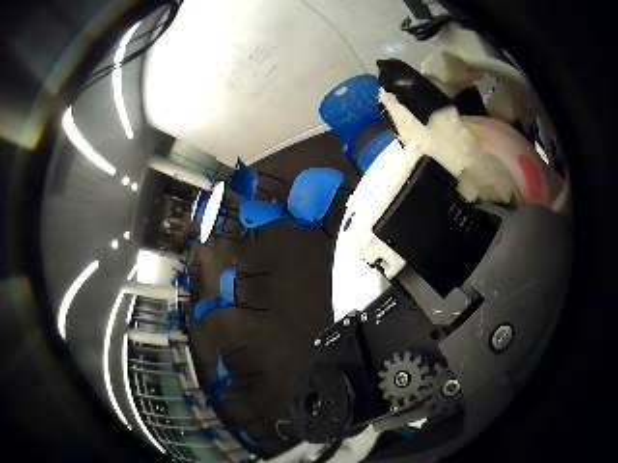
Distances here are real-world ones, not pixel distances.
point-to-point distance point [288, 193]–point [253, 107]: 5.6 feet.
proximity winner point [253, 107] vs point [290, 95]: Point [290, 95].
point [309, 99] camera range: 5.6 feet.
